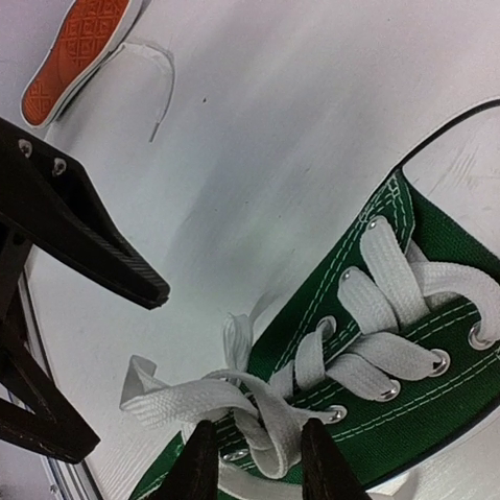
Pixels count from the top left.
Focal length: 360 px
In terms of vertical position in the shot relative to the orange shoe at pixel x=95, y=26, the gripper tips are further down.
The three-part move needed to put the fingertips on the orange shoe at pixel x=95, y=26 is 20 cm left, 17 cm up and 36 cm forward.
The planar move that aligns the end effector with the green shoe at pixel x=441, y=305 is 5 cm right and 3 cm up.
